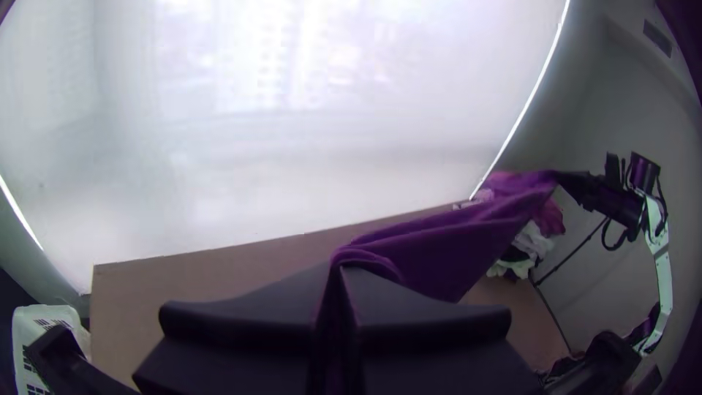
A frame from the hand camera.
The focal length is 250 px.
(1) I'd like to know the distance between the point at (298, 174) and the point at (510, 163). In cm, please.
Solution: They're about 96.8 cm apart.
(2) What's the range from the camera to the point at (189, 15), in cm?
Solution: The point at (189, 15) sits about 31.9 cm away.
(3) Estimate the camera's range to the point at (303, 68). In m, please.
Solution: It's about 0.510 m away.
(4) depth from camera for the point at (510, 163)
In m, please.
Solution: 0.965 m from the camera.
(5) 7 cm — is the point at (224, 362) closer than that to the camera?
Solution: Yes
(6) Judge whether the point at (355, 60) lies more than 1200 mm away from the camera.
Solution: No
